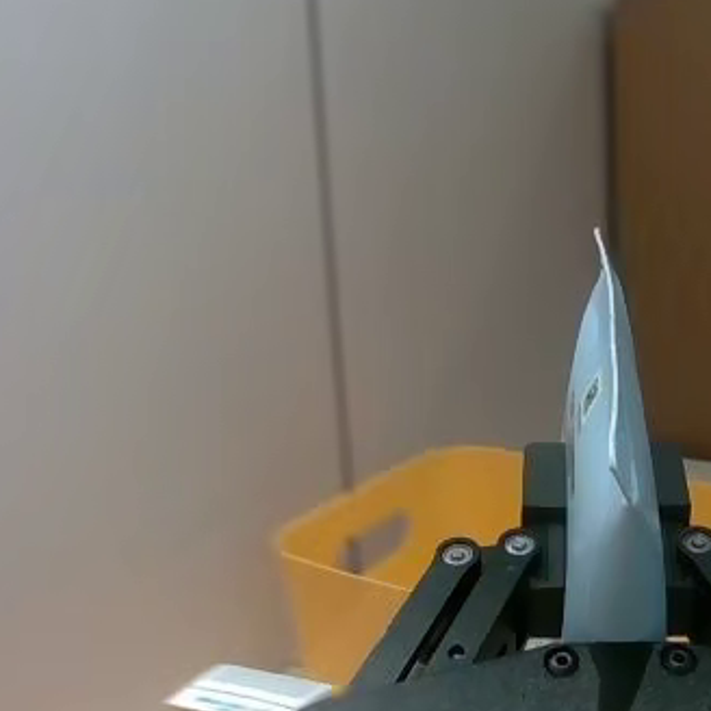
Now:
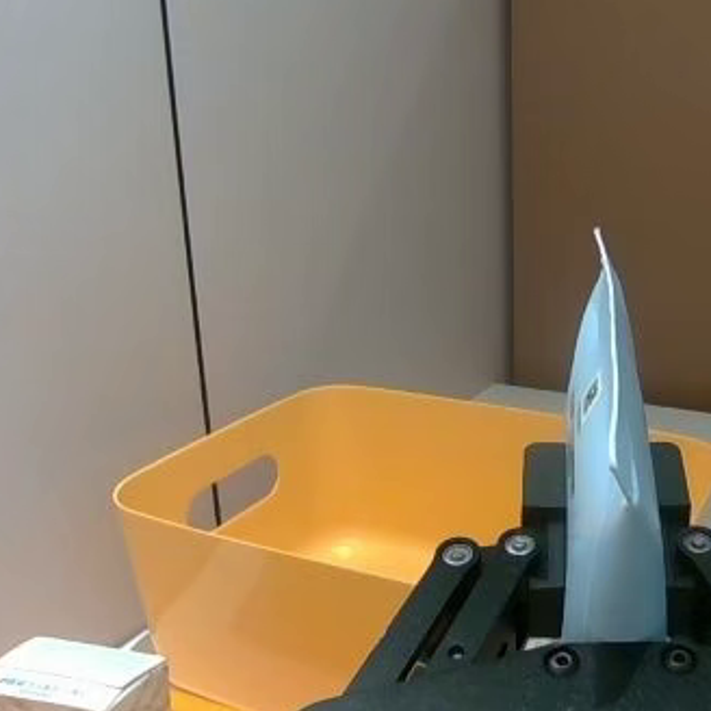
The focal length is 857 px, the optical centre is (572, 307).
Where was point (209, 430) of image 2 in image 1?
[348, 486]
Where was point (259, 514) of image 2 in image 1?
[398, 561]
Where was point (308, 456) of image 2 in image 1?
[436, 513]
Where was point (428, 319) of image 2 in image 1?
[540, 386]
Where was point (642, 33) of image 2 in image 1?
out of view
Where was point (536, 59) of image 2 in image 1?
[638, 139]
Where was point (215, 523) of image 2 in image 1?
[360, 569]
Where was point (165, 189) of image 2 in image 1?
[317, 270]
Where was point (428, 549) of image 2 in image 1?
hidden
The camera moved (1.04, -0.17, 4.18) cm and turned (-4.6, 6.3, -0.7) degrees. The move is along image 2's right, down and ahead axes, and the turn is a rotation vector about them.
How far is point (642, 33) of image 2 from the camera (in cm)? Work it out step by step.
Match in image 1: out of view, so can't triangulate
Estimated depth ≈ 83.5 cm
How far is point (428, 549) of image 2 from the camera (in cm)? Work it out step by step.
Match in image 1: hidden, so can't triangulate
Estimated depth ≈ 60.2 cm
